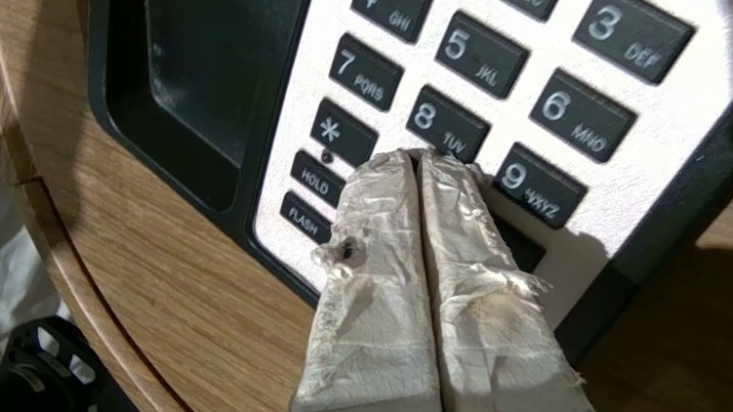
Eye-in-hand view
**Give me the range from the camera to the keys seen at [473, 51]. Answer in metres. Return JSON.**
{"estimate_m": 0.108}

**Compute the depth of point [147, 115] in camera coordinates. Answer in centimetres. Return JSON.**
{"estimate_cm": 17.9}

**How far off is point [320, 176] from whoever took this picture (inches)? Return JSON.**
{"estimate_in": 5.4}

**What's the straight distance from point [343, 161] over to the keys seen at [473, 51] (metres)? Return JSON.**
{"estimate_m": 0.039}

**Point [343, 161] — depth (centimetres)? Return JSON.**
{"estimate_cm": 13.3}

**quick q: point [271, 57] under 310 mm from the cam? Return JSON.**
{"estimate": true}

